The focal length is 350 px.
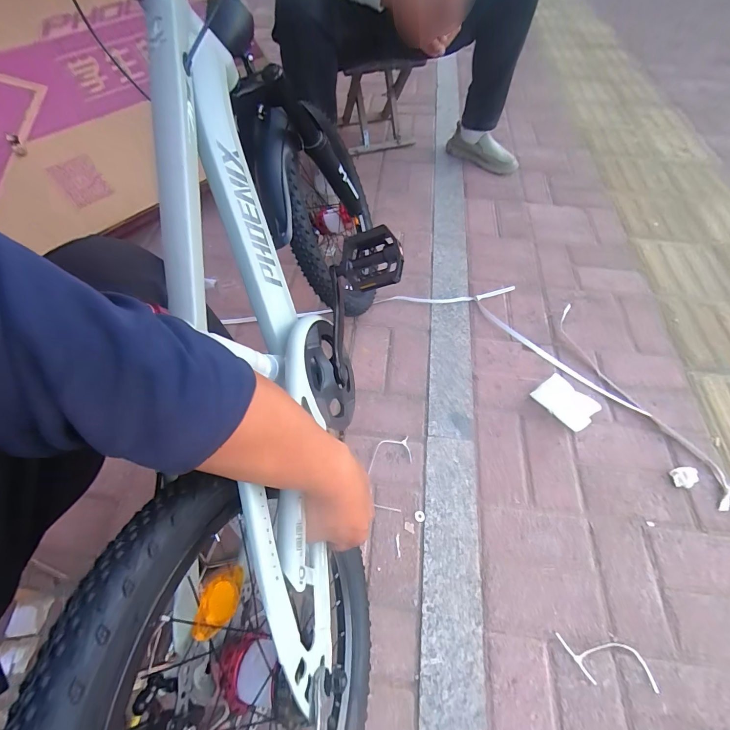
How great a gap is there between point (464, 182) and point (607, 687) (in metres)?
1.286

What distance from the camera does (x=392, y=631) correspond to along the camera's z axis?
1.888ft

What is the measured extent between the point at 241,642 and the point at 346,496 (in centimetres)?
19.7

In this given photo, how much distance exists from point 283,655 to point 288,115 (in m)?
0.747

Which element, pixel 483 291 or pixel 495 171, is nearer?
pixel 483 291

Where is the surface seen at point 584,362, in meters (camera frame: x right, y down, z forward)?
(0.523, -0.005, 0.843)

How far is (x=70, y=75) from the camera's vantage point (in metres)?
0.872

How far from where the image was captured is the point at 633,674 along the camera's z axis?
539 mm

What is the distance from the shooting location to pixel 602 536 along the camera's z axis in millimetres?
642

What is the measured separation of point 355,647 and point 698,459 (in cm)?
75.5

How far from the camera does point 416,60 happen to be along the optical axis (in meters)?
1.032

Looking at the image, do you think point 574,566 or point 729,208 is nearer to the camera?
point 574,566

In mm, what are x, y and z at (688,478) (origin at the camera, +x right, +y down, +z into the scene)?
(628, 220, 689)

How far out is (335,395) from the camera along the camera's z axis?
499 mm

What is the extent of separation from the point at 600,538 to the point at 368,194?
109.6 centimetres

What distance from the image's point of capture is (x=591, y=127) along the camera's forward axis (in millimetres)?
1341

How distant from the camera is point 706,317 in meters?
0.884

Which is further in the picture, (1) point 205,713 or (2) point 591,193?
(2) point 591,193

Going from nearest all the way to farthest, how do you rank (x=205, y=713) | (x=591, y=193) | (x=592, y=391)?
(x=205, y=713), (x=592, y=391), (x=591, y=193)

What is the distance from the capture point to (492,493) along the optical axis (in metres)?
0.681

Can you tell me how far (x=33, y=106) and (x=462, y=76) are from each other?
137.7 cm

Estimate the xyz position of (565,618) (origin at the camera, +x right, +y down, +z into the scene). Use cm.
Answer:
(33.0, 41.9, 57.9)

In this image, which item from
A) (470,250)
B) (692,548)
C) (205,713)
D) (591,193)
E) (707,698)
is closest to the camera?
(205,713)
